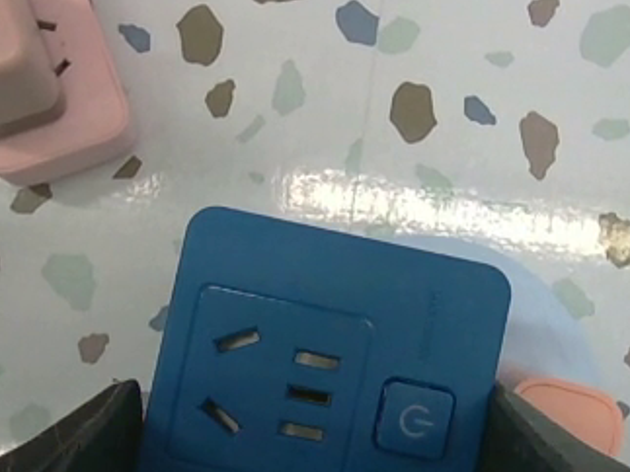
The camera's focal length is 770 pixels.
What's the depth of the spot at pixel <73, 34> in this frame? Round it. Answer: About 22 centimetres
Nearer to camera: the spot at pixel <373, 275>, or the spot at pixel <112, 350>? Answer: The spot at pixel <373, 275>
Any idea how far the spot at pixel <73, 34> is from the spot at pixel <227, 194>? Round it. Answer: About 6 centimetres
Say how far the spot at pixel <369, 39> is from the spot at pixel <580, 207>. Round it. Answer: About 8 centimetres
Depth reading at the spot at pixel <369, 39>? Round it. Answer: About 25 centimetres
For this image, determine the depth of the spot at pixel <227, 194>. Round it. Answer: About 24 centimetres
